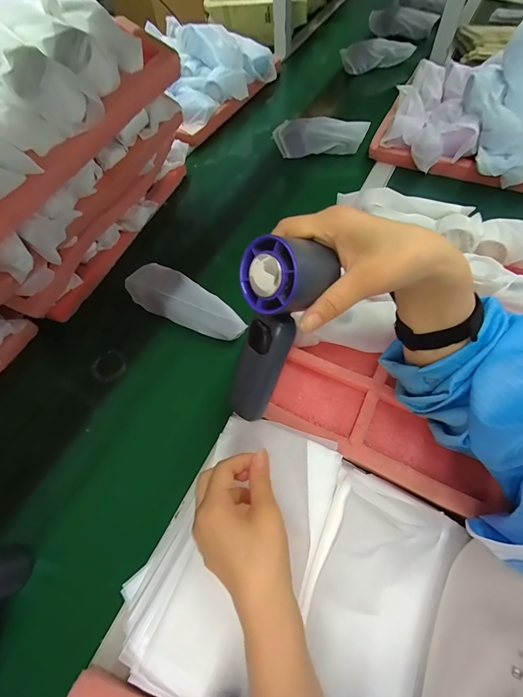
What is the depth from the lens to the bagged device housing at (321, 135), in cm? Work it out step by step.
Edge pixels: (272, 137), (368, 130)
True size across the line of sight: about 20.1 cm
Size in the image = sqrt((368 - 272)^2 + (137 - 130)^2) = 96 px
Focal length: about 330 px
Depth = focal length * true size / size in the image = 330 * 20.1 / 96 = 69.1 cm
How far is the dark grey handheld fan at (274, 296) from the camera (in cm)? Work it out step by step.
Edge pixels: (325, 246), (233, 411)
True size across the line of sight: about 15.2 cm
Size in the image = sqrt((325 - 233)^2 + (411 - 246)^2) = 189 px
Depth = focal length * true size / size in the image = 330 * 15.2 / 189 = 26.5 cm
